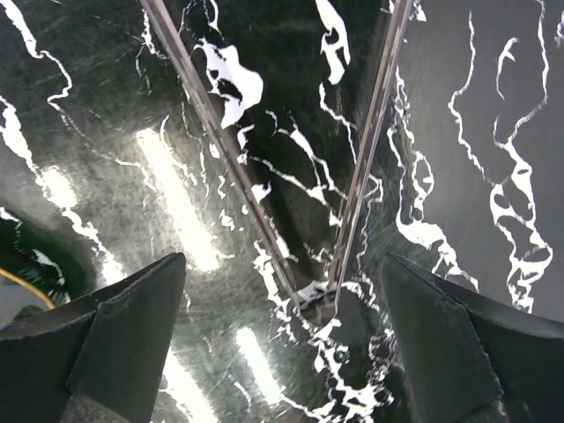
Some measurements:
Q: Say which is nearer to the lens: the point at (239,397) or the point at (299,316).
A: point at (299,316)
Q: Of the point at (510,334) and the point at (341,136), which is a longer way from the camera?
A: point at (341,136)
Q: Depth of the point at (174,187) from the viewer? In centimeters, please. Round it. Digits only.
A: 20
